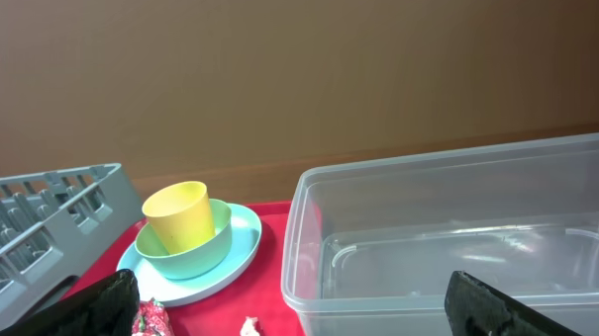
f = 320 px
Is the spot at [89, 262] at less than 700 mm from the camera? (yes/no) yes
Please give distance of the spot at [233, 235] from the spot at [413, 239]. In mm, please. 221 mm
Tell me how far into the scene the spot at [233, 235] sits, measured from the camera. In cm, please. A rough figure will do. 42 cm
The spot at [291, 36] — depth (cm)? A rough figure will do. 54 cm
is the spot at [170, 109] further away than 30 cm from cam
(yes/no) yes
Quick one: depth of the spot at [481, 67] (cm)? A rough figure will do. 53 cm
